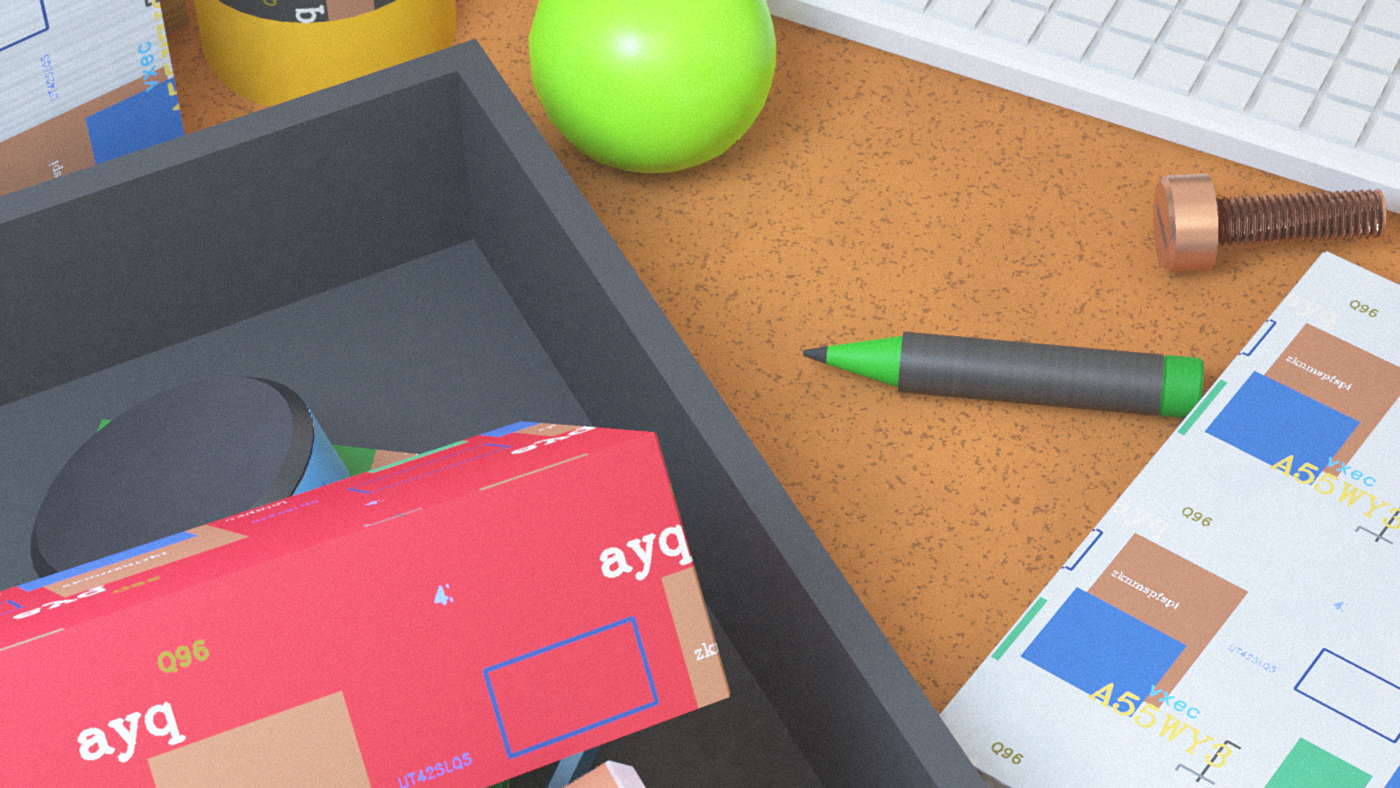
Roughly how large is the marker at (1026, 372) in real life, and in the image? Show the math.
Real span: about 12.1 cm
Endpoints: (803, 352), (1202, 389)
Span in the image = sqrt((1202 - 803)^2 + (389 - 352)^2) = 401 px
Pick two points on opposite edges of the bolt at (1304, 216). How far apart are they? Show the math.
Real span: about 7.2 cm
Endpoints: (1153, 224), (1386, 212)
Span in the image = sqrt((1386 - 1153)^2 + (224 - 212)^2) = 233 px
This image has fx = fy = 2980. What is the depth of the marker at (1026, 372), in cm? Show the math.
Distance = focal length * real span / span in the image = 2980 * 12.1 / 401 = 89.9 cm
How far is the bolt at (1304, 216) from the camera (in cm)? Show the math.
Distance = focal length * real span / span in the image = 2980 * 7.2 / 233 = 92.1 cm
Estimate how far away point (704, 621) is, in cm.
69.6
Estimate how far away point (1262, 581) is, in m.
0.837
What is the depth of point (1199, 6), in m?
1.006
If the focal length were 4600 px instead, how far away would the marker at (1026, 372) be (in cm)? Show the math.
Distance = focal length * real span / span in the image = 4600 * 12.1 / 401 = 138.8 cm
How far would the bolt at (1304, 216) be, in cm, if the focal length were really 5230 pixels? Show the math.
Distance = focal length * real span / span in the image = 5230 * 7.2 / 233 = 161.6 cm
